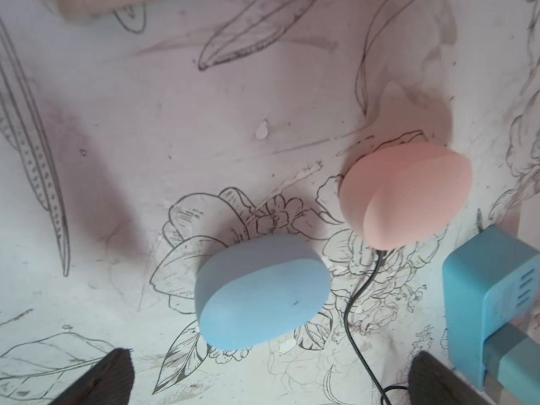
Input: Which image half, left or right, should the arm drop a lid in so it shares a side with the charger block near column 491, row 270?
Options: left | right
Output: right
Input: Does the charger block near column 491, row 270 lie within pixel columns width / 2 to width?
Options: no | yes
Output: yes
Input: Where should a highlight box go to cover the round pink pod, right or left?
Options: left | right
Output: right
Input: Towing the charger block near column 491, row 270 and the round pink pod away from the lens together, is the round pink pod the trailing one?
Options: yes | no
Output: yes
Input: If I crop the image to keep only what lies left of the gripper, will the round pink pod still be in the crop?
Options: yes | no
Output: no
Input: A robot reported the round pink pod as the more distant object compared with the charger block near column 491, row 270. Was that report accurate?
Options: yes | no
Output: no
